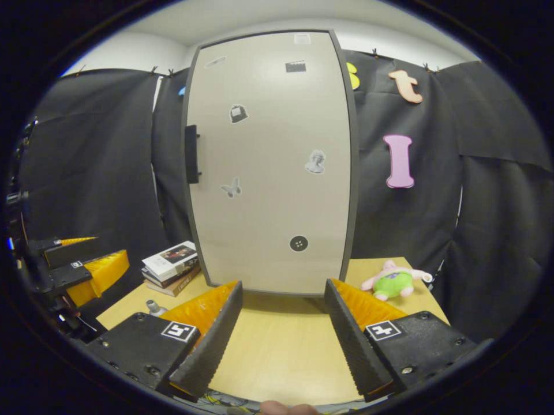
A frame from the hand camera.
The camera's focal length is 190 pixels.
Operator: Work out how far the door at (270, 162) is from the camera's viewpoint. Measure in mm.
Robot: 315 mm
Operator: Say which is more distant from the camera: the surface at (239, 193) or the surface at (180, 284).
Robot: The surface at (180, 284)
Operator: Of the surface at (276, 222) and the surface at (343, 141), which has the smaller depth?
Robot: The surface at (343, 141)
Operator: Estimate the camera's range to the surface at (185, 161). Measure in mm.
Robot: 325 mm
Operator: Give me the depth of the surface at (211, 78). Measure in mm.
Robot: 278 mm
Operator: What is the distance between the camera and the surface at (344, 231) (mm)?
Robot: 328 mm
